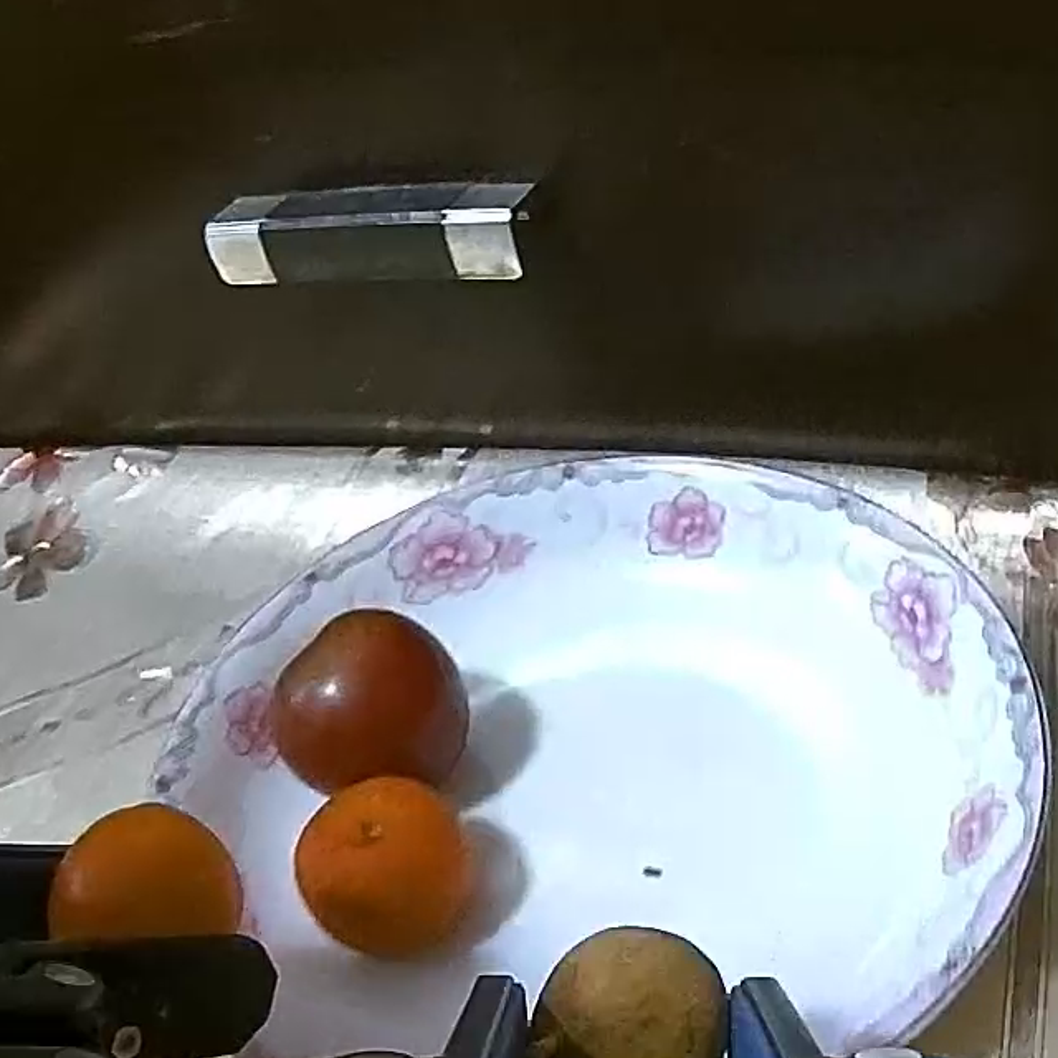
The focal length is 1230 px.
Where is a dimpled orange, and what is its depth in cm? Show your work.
Pixel: (382, 865)
Endpoints: (324, 804), (455, 935)
Size in pixels = sqrt((455 - 324)**2 + (935 - 804)**2) = 185 px
True size ~ 3.5 cm
Depth = focal length * true size / size in pixels = 1230 * 3.5 / 185 = 23.3 cm
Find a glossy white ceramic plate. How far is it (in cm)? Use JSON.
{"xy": [964, 705], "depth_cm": 24.0}
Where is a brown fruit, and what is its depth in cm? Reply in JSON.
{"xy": [625, 1030], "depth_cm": 13.1}
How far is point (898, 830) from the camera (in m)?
0.23
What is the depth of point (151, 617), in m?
0.33
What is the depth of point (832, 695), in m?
0.26
